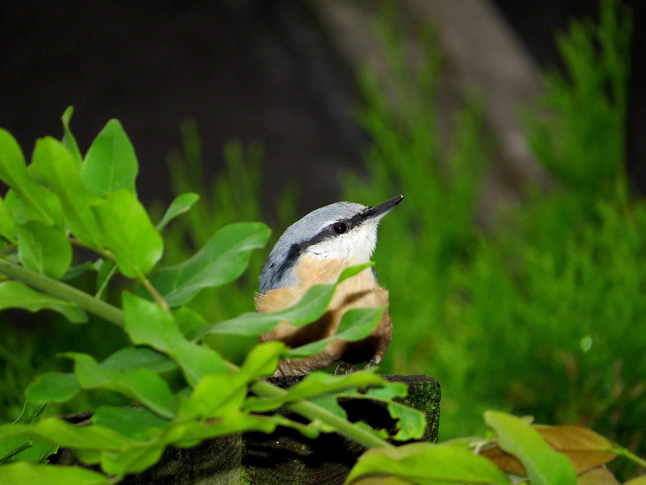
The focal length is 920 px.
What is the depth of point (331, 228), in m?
0.354
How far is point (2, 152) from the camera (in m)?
0.198
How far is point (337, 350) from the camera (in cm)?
30.9
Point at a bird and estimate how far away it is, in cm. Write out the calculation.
Location: (323, 266)
Opposite edges: (316, 370), (338, 202)
Size in the image = √((338 − 316)² + (370 − 202)²) = 169 px
True size ≈ 6.3 cm
Distance from the camera = focal length × true size / size in the image = 920 × 6.3 / 169 = 34.3 cm
